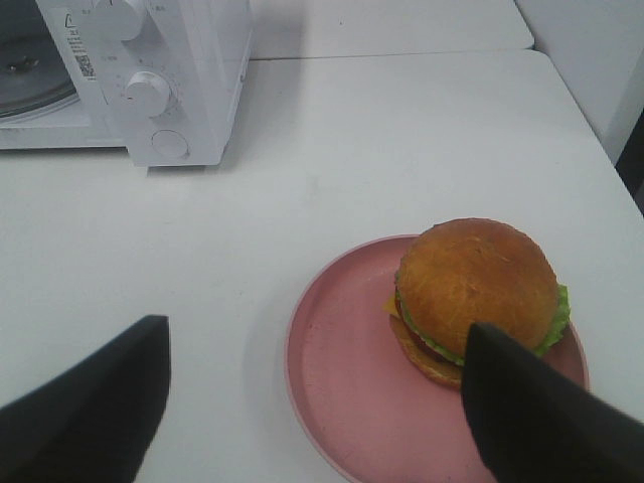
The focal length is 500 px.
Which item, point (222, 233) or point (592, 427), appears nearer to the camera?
point (592, 427)

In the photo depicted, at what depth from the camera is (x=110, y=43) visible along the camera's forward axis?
0.428m

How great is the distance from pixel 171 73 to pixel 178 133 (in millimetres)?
64

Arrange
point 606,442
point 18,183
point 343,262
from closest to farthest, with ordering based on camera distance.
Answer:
point 606,442 → point 343,262 → point 18,183

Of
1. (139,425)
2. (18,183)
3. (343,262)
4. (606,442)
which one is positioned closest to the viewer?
(606,442)

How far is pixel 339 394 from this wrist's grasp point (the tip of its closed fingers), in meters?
0.246

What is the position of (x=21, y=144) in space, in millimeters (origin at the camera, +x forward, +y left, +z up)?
(533, 315, 83)

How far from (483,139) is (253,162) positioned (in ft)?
0.807

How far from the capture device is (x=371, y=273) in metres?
0.413

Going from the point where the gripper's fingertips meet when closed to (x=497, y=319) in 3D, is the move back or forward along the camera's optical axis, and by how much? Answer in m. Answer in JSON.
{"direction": "forward", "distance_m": 0.172}

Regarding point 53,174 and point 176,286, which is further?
point 53,174

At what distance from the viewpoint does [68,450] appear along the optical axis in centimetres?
7.0

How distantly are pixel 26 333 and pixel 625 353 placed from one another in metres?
0.462

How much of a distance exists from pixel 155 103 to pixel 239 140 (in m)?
0.127

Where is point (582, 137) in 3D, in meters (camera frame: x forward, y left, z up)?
(0.527, -0.270, 0.089)

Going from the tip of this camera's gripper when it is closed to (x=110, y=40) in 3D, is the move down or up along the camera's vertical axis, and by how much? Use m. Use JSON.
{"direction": "up", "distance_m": 0.184}

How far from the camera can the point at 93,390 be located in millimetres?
82

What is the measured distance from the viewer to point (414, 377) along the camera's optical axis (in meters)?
0.356

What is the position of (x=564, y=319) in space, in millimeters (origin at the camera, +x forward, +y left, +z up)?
(326, -155, -62)

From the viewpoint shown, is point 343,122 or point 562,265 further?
point 343,122

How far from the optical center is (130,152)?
1.657 ft

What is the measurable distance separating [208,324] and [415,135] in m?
0.298

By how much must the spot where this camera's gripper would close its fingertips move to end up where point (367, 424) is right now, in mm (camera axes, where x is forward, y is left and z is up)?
(215, -30, -102)

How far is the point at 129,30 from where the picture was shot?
1.331 ft

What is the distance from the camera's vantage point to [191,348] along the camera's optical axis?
15.36 inches

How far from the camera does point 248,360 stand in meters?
0.379

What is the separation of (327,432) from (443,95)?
414 mm
